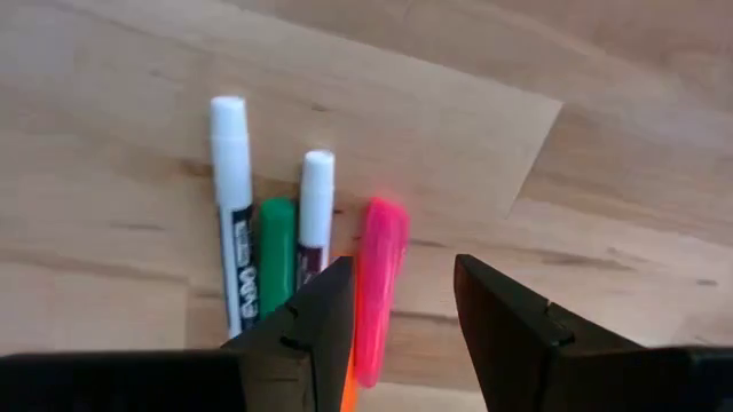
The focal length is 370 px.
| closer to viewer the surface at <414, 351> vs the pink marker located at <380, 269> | pink marker located at <380, 269> |
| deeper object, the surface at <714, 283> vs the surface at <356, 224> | surface at <714, 283> |
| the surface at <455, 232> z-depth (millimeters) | 130 |
